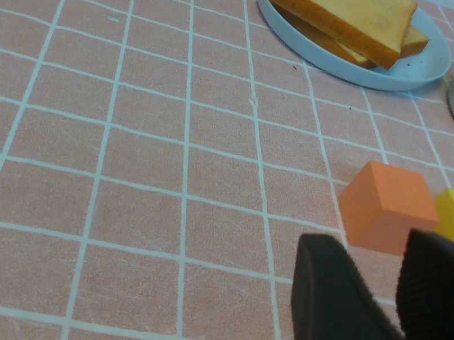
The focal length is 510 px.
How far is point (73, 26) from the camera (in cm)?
32.8
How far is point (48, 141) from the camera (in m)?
0.255
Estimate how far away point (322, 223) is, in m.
0.283
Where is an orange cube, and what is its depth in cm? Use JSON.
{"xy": [385, 198], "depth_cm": 26.4}
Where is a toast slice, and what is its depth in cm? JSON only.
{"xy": [353, 7], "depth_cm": 40.4}
